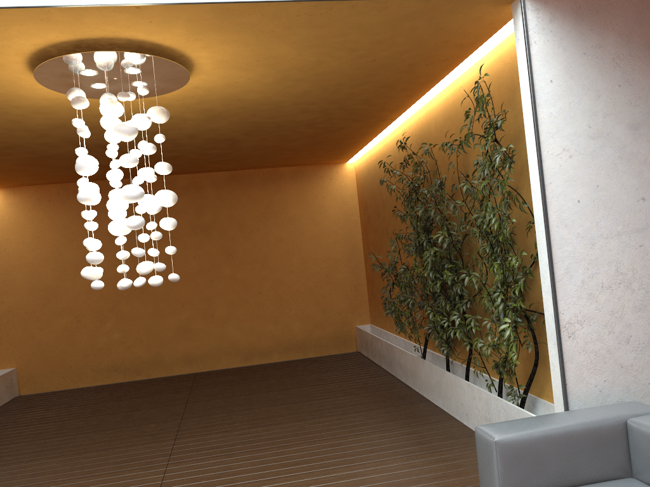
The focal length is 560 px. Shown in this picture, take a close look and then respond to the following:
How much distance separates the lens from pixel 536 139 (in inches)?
130

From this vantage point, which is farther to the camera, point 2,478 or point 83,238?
point 83,238

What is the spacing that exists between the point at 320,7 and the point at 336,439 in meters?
3.39

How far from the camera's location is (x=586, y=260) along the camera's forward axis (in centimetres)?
334

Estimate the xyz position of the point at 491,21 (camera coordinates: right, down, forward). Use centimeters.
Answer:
(110, -146, 371)

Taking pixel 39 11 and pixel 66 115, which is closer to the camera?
pixel 39 11

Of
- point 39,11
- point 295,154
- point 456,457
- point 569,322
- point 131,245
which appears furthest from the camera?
point 131,245

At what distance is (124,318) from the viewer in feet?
27.4

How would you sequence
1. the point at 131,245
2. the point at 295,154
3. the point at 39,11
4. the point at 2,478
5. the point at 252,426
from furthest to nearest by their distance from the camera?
the point at 131,245 → the point at 295,154 → the point at 252,426 → the point at 2,478 → the point at 39,11

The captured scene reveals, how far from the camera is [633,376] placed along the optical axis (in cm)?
336

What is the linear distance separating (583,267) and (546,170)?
2.01 feet

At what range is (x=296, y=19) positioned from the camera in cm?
337

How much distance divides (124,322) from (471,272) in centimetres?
571

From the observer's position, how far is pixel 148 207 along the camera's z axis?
375 cm

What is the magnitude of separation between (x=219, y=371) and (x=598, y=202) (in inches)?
247

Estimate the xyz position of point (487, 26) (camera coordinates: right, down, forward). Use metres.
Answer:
(1.09, -1.46, 3.78)

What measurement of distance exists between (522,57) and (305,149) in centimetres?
440

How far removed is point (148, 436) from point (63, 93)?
10.6 ft

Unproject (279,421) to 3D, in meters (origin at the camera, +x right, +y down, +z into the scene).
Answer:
(-0.44, 1.73, 5.46)

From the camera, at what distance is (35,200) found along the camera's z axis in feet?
26.9

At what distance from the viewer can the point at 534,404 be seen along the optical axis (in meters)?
4.10

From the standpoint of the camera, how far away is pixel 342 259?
351 inches

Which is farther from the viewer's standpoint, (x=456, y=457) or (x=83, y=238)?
(x=83, y=238)
